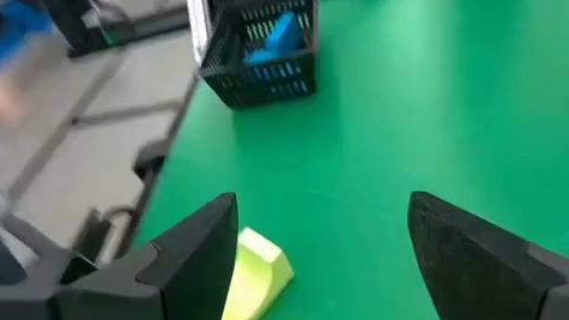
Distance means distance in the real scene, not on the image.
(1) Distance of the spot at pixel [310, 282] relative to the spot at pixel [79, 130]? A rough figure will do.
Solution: 86 inches
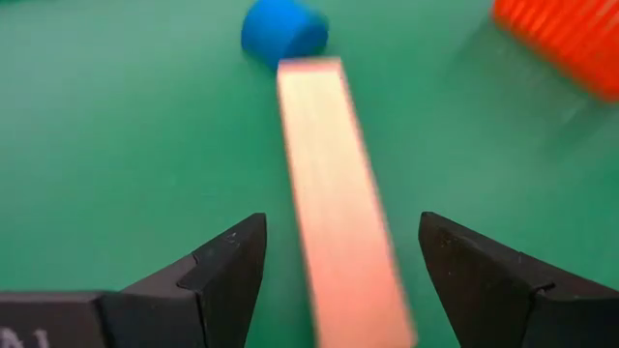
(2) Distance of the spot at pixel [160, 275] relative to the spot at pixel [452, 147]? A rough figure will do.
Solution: 5 inches
